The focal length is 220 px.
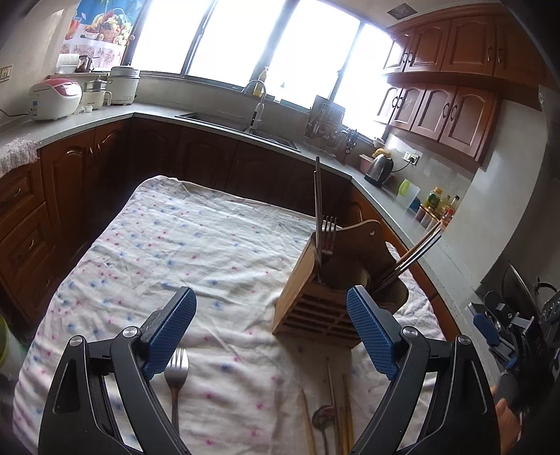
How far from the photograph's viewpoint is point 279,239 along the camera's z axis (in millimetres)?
482

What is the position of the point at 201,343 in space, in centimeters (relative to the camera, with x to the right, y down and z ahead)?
(-8.5, 14.1, 23.2)

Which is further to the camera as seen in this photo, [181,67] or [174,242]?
[181,67]

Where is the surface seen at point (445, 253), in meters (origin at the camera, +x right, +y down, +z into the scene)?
(0.825, 0.111, 0.758)

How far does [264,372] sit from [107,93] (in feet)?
5.299

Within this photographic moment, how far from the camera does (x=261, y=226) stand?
19.61 inches

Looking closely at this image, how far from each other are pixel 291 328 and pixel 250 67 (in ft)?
6.420

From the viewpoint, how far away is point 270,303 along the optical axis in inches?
12.92

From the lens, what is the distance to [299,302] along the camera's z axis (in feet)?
0.803

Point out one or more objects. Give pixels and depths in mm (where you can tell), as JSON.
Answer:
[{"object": "spoon", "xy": [324, 418]}, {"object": "rice cooker", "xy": [56, 96]}, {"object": "wooden utensil holder", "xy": [315, 308], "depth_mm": 248}, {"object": "dish rack", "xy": [324, 123], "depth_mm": 1418}, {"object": "loose fork", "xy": [176, 375], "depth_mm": 181}, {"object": "sink", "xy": [245, 130]}]

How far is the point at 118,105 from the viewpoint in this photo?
108.0cm

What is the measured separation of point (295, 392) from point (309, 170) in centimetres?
117.9

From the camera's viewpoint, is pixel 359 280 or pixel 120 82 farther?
pixel 120 82

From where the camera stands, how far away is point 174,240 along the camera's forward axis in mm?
362

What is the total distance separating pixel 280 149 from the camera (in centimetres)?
116.2

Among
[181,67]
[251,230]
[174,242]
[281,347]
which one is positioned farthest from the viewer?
[181,67]

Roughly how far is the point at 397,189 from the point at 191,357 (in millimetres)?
1749

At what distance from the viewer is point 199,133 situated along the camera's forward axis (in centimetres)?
109.6
